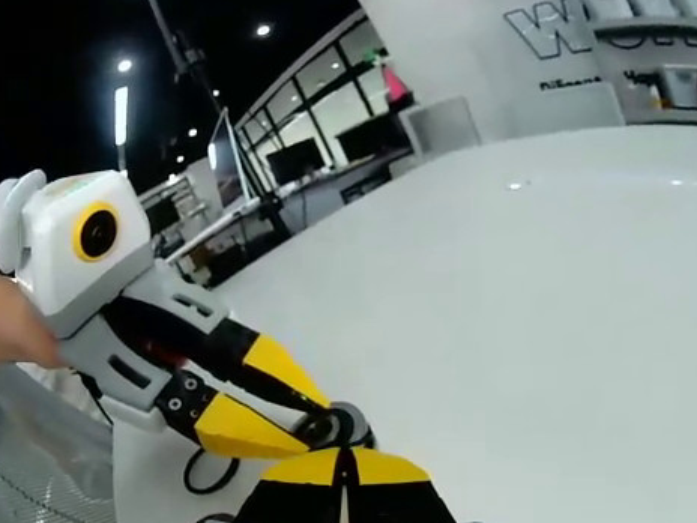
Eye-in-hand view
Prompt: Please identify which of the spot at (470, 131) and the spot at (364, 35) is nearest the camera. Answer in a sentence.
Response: The spot at (470, 131) is closest.

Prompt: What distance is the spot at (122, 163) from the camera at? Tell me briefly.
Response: Depth: 3.31 meters.

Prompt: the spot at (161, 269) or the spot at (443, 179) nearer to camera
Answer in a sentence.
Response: I'd say the spot at (161, 269).

